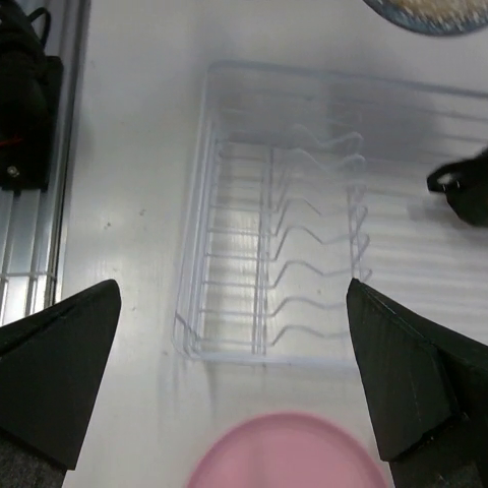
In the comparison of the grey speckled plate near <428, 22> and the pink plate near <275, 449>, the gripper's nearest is the pink plate.
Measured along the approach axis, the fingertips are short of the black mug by 24.2 cm.
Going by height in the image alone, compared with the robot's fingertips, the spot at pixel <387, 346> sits lower.
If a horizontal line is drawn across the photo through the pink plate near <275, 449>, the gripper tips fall above it.
